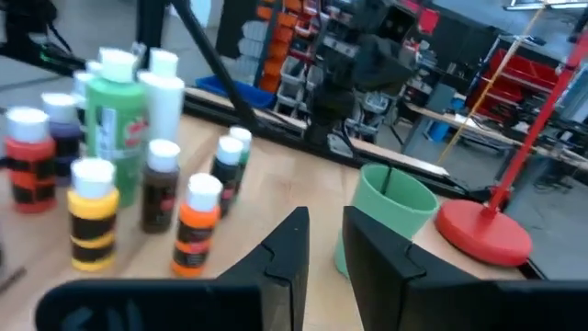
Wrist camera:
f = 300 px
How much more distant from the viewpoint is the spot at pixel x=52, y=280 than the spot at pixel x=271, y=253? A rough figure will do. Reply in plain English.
How much farther the spot at pixel x=52, y=280 is than the spot at pixel x=271, y=253 from the camera: 7 in.

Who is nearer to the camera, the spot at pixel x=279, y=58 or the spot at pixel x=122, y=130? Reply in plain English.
Comparing the spot at pixel x=279, y=58 with the spot at pixel x=122, y=130, the nearer to the camera is the spot at pixel x=122, y=130.

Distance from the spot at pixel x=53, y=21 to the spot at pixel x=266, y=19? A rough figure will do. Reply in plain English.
The direct distance between the spot at pixel x=266, y=19 and the spot at pixel x=53, y=21 works out to 78 in.

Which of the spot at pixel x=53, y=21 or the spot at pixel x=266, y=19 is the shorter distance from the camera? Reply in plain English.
When the spot at pixel x=53, y=21 and the spot at pixel x=266, y=19 are compared by distance to the camera, the closer is the spot at pixel x=53, y=21.

